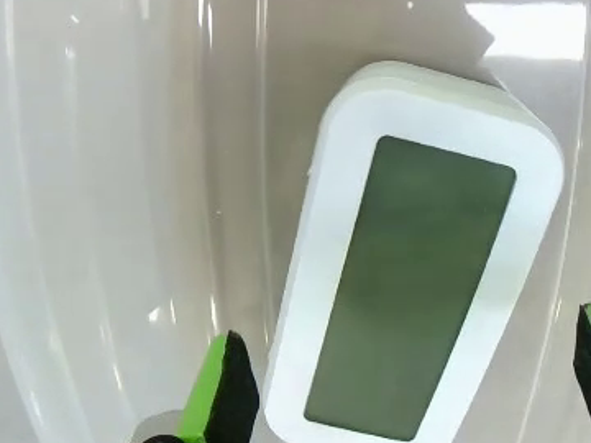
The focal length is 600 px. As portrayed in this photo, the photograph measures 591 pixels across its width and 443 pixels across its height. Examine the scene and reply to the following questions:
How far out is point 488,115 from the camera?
0.504 ft

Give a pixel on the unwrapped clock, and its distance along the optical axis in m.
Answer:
(412, 274), 0.178 m

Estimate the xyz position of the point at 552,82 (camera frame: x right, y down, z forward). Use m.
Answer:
(0.091, -0.049, 0.194)

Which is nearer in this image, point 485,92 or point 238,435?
point 238,435

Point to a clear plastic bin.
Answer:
(51, 94)

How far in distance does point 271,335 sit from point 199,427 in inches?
5.51

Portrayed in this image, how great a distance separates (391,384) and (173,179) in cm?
11.0

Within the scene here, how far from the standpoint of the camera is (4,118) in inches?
9.33

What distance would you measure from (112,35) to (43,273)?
12.1 centimetres

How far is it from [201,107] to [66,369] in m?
0.165

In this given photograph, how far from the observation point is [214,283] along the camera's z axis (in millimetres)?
246

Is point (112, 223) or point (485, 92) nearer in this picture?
point (485, 92)

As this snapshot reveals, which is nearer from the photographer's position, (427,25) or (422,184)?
(422,184)

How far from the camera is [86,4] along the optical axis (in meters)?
0.204

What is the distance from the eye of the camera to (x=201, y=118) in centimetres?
21.8

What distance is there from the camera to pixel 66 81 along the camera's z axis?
0.724 ft

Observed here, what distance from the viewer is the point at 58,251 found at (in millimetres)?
258

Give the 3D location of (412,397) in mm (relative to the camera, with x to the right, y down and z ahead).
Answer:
(39, 62, 198)

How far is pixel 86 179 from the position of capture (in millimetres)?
237
